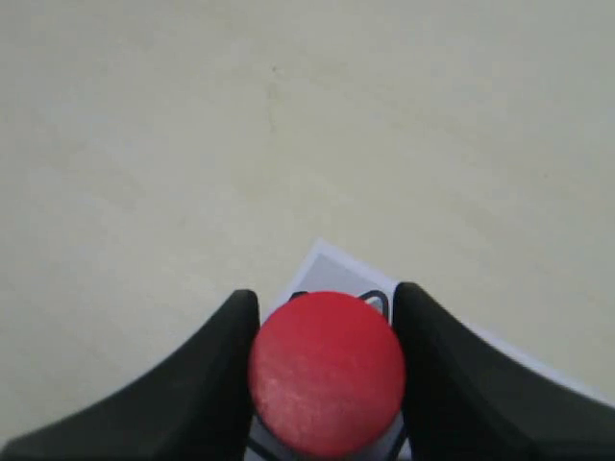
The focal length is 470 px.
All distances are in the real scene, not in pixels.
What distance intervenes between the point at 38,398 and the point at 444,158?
0.17 meters

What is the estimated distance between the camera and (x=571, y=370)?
152mm

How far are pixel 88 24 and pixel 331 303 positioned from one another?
0.695 ft

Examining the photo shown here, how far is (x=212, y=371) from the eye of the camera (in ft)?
0.26

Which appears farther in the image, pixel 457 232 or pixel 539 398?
pixel 457 232

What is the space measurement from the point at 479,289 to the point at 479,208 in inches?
1.29

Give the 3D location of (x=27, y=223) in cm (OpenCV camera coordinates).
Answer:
(-10.9, 0.5, 18.7)

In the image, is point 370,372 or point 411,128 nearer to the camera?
point 370,372

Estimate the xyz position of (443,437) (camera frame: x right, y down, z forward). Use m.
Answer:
(0.023, 0.038, 0.080)

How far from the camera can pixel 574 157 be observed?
191mm

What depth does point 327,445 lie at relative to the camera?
9.1cm

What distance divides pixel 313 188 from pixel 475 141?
0.230 ft

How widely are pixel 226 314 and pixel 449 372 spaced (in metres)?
0.05

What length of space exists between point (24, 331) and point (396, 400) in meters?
0.14

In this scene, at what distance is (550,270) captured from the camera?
0.554ft

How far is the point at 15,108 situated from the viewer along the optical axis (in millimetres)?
216

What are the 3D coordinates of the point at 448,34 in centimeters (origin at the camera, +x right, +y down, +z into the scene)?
(6.8, -8.5, 22.9)

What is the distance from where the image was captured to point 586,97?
0.676 ft

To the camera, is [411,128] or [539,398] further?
[411,128]

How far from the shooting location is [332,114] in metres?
0.21

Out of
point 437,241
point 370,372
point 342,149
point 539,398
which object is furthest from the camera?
point 342,149

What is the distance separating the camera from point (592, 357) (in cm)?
15.4

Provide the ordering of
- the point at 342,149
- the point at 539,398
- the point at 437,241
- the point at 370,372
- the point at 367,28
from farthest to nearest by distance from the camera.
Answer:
the point at 367,28 → the point at 342,149 → the point at 437,241 → the point at 370,372 → the point at 539,398
